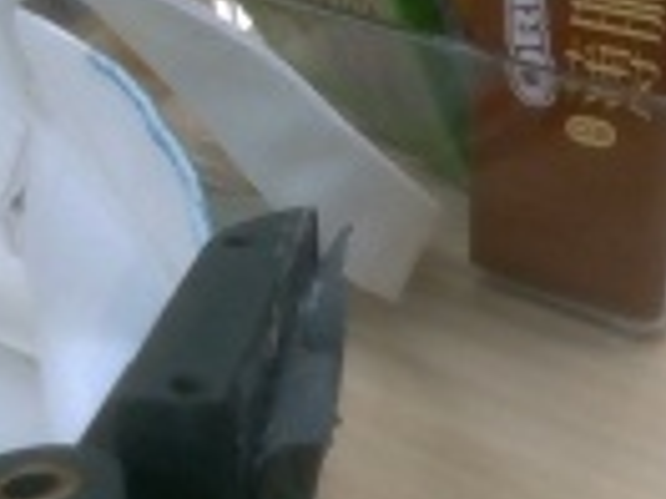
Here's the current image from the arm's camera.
**Question:** Guess how far the spot at pixel (148, 395) is from the lens. Report lengths in centimeters. Digits only.
**Answer:** 7.5

**Question:** How far off is the spot at pixel (426, 138) from whoever took this picture? Report lengths in centimeters. Digits only.
**Answer:** 28.4

**Question:** Estimate, in the real 3D scene, the distance from the spot at pixel (512, 128) to the spot at pixel (577, 7). Report lengths in centimeters. Digits only.
**Answer:** 3.9

**Question:** Tell me the distance from the viewpoint to the spot at pixel (108, 264). Report lengths in centimeters. Digits only.
**Answer:** 18.9

**Question:** What is the direct line distance between the spot at pixel (148, 395) and the spot at pixel (426, 138)? Report lengths in centimeters. Digits only.
**Answer:** 21.6

